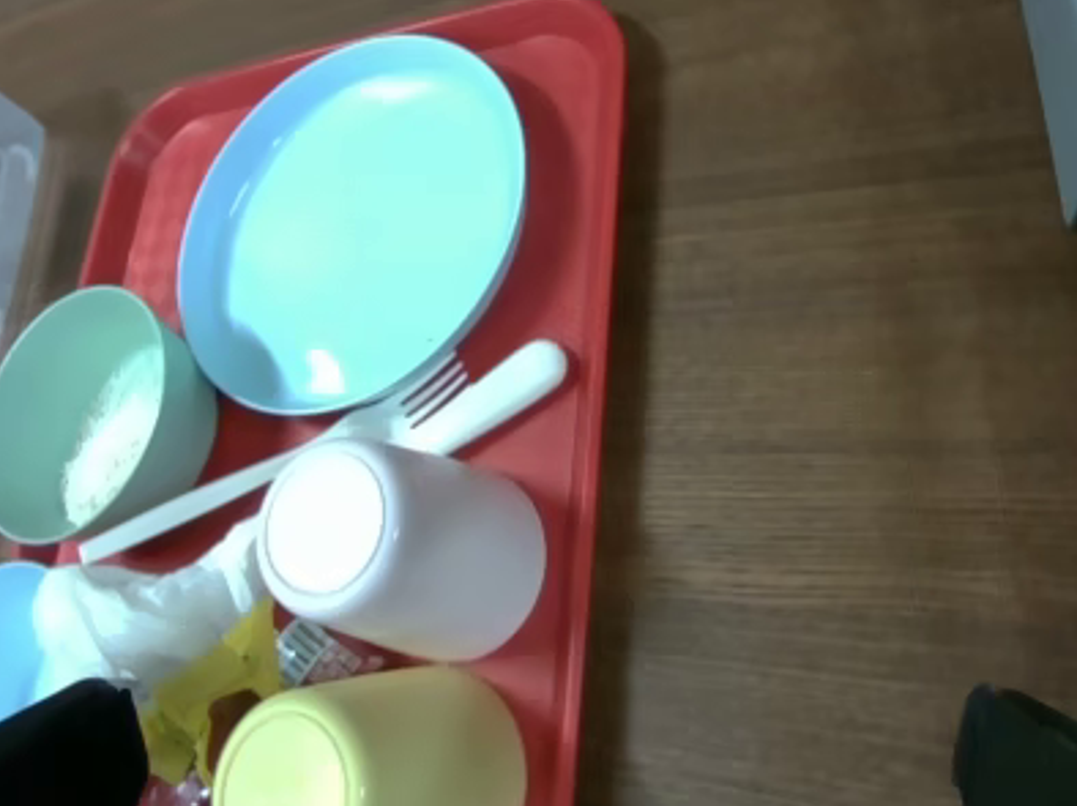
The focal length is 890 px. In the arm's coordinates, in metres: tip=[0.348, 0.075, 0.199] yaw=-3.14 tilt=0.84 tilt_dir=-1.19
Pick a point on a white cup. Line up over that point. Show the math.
White cup: at (397, 539)
Spot straight below the gripper: (803, 717)
Error right in the image ≈ -0.100 m
Error up in the image ≈ 0.048 m
Image right, in the arm's axes = (cos(yaw), sin(yaw)) = (cos(-3.14), sin(-3.14)) = (-1.000, -0.002)
Image up, in the arm's axes = (-sin(yaw), cos(yaw)) = (0.002, -1.000)
Move = error right × image right + error up × image up = -0.100 × (-1.000, -0.002) + 0.048 × (0.002, -1.000) = (0.100, -0.048) m
New position = tip + move = (0.348, 0.075) + (0.100, -0.048) = (0.448, 0.027) m
Length of the move = √(0.100² + (-0.048)²) = 0.111 m
Already lined up (within 0.02 m)? 0.111 ≥ 0.02, so no
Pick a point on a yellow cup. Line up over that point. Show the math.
Yellow cup: at (373, 769)
Spot straight below the gripper: (803, 717)
Error right in the image ≈ -0.106 m
Error up in the image ≈ -0.014 m
Image right, in the arm's axes = (cos(yaw), sin(yaw)) = (cos(-3.14), sin(-3.14)) = (-1.000, -0.002)
Image up, in the arm's axes = (-sin(yaw), cos(yaw)) = (0.002, -1.000)
Move = error right × image right + error up × image up = -0.106 × (-1.000, -0.002) + (-0.014) × (0.002, -1.000) = (0.106, 0.014) m
New position = tip + move = (0.348, 0.075) + (0.106, 0.014) = (0.454, 0.089) m
Length of the move = √(0.106² + 0.014²) = 0.107 m
Already lined up (within 0.02 m)? 0.107 ≥ 0.02, so no
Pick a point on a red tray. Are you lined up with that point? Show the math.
Red tray: at (542, 36)
Spot straight below the gripper: (803, 717)
Error right in the image ≈ -0.090 m
Error up in the image ≈ 0.290 m
Image right, in the arm's axes = (cos(yaw), sin(yaw)) = (cos(-3.14), sin(-3.14)) = (-1.000, -0.002)
Image up, in the arm's axes = (-sin(yaw), cos(yaw)) = (0.002, -1.000)
Move = error right × image right + error up × image up = -0.090 × (-1.000, -0.002) + 0.290 × (0.002, -1.000) = (0.091, -0.290) m
New position = tip + move = (0.348, 0.075) + (0.091, -0.290) = (0.439, -0.215) m
Length of the move = √(0.091² + (-0.290)²) = 0.304 m
Lined up (within 0.02 m)? 0.304 ≥ 0.02, so no
